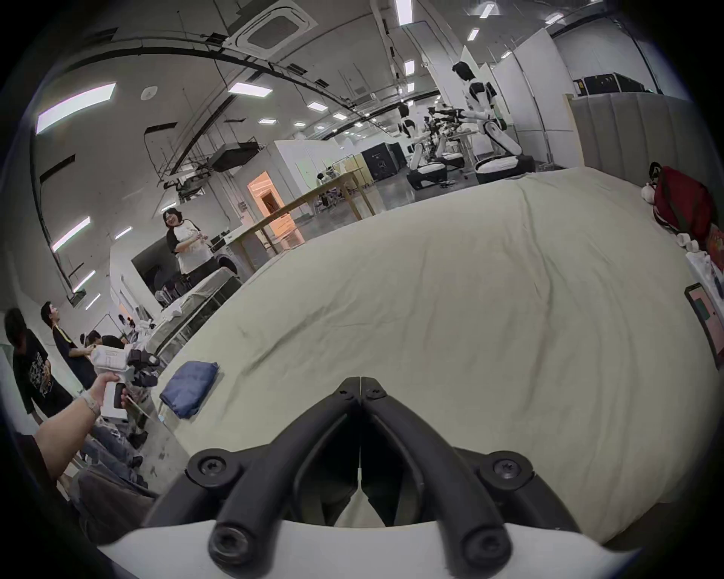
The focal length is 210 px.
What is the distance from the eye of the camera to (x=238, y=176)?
6.47m

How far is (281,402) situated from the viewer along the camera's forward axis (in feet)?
0.98

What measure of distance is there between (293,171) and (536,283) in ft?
25.21

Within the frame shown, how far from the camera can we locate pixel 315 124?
7.08 meters

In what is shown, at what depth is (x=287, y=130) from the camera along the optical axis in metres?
7.05

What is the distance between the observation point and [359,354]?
32.3 cm

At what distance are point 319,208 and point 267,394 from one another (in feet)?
24.11

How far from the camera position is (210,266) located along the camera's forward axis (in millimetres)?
2535

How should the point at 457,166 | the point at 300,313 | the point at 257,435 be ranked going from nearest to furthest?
the point at 257,435 → the point at 300,313 → the point at 457,166

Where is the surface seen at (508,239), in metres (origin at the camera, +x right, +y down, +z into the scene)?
(0.323, -0.110, 0.391)

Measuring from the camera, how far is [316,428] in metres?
0.07

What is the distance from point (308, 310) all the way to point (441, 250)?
35.3cm

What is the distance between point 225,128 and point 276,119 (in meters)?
2.17

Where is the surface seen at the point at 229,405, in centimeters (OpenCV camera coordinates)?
(-26.7, 23.2, 33.5)

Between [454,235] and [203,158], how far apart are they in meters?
8.64

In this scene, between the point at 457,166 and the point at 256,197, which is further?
the point at 256,197

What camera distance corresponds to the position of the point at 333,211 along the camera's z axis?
621.0cm

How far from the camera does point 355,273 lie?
1.891ft

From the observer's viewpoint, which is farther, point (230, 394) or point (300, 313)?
point (300, 313)

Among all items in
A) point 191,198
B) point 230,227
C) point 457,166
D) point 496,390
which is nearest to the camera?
point 496,390

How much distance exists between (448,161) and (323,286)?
4.55m

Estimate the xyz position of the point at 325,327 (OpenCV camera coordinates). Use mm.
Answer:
(-74, 76, 427)

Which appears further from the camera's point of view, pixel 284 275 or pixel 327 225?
pixel 327 225
